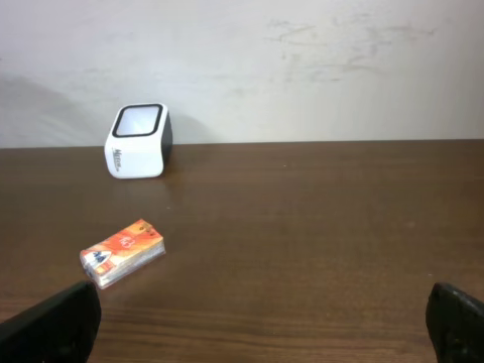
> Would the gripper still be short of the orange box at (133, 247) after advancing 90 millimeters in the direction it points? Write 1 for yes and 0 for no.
1
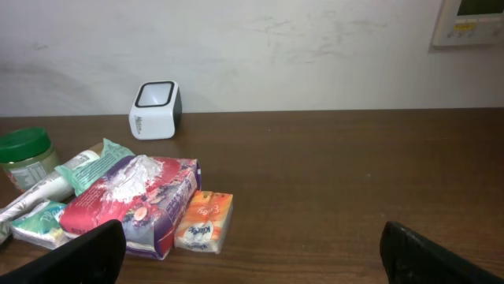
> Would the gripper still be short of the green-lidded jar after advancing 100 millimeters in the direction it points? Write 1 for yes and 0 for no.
1
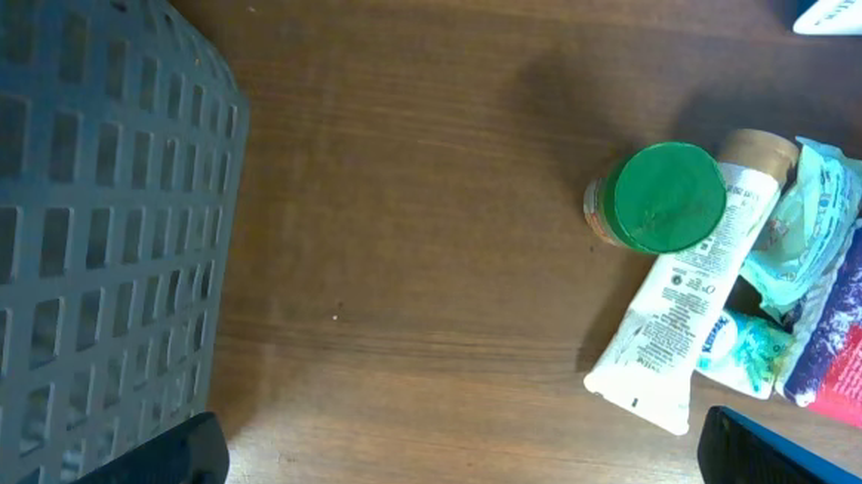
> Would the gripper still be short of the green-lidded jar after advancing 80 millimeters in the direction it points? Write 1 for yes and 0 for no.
1
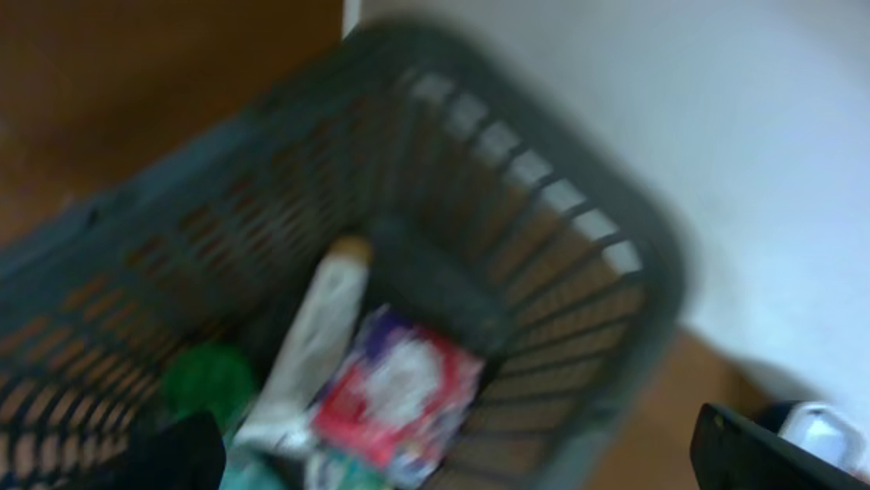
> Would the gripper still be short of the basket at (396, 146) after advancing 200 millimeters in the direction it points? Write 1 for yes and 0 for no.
1
